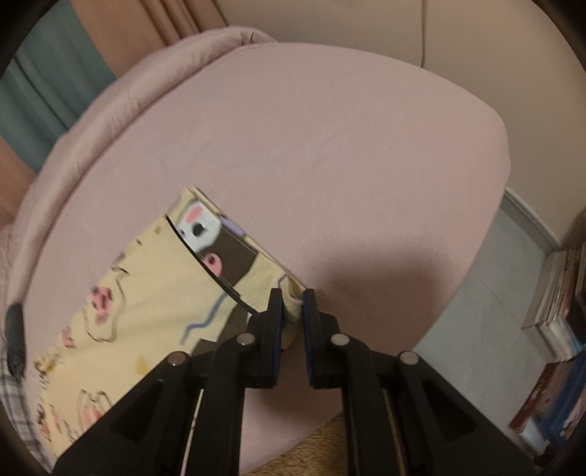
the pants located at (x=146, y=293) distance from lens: 155 mm.
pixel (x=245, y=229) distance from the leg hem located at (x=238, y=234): 6 mm.
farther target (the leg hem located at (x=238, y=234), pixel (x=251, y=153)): Pixel (x=251, y=153).
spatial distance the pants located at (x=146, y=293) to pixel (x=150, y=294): 7 mm.
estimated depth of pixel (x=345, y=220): 147 mm.
